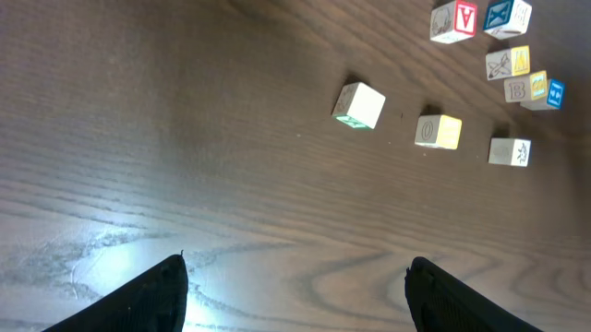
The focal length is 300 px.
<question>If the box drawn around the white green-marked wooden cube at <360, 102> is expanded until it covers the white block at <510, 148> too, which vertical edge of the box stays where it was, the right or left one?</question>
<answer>left</answer>
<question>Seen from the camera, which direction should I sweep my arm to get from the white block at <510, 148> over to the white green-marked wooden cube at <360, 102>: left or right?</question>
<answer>left</answer>
